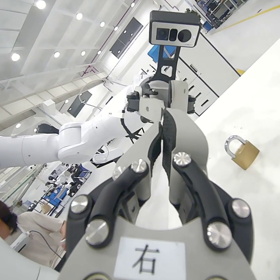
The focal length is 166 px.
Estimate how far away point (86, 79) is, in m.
5.753
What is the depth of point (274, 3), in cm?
296.7
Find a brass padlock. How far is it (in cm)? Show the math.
Pixel: (243, 153)
Edges: (232, 160), (247, 140)
Span in the image = sqrt((247 - 232)**2 + (160 - 140)**2) = 25 px
Real span ~ 4.3 cm
Distance from the camera = focal length * real span / span in the image = 166 * 4.3 / 25 = 28.6 cm
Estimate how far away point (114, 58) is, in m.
5.683
